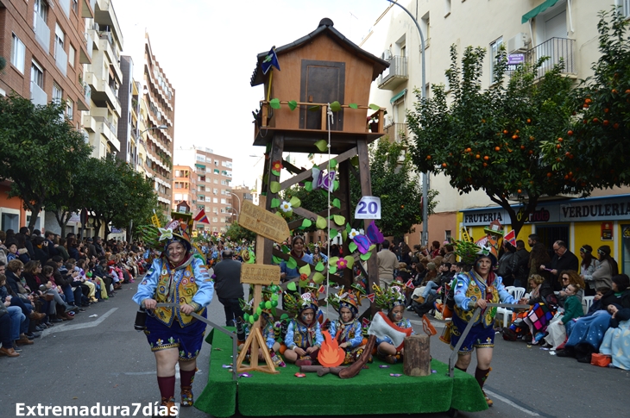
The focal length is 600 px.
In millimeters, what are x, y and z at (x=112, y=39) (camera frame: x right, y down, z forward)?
(-16100, -13526, 47688)

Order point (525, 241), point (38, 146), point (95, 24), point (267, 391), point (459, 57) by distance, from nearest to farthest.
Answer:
point (267, 391), point (38, 146), point (525, 241), point (459, 57), point (95, 24)

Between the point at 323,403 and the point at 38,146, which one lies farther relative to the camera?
the point at 38,146

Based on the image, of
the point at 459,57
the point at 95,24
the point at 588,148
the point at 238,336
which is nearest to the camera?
the point at 238,336

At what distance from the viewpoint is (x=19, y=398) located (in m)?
6.91

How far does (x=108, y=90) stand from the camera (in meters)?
44.0

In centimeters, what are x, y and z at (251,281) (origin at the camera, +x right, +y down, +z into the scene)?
(-68, 78, 645)

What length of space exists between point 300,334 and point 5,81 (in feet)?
60.6

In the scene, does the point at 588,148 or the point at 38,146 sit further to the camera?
the point at 38,146

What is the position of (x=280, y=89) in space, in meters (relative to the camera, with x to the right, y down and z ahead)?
(-0.49, -1.67, 8.36)

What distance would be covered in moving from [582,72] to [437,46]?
11.4m

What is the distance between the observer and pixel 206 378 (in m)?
7.77

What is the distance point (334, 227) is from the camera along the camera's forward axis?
836 cm

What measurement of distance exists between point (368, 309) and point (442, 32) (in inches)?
897

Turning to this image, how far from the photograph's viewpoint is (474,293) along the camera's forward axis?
6.69 meters

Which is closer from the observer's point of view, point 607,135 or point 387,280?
point 607,135

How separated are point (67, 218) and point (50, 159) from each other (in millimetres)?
10606

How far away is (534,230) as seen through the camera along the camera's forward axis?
20719mm

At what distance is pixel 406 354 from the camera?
249 inches

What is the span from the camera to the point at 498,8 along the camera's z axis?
2323 cm

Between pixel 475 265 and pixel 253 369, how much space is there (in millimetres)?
2732

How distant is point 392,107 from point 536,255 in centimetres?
2271

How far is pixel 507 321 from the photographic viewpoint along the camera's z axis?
41.7ft
